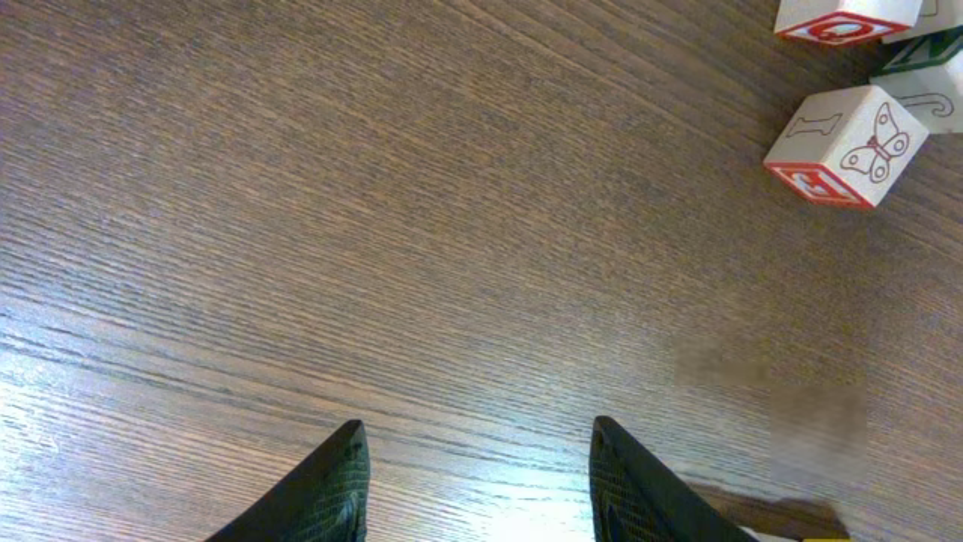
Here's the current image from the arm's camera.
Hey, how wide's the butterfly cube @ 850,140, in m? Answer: 0.041m wide.
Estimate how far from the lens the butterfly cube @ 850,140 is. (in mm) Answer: 163mm, roughly.
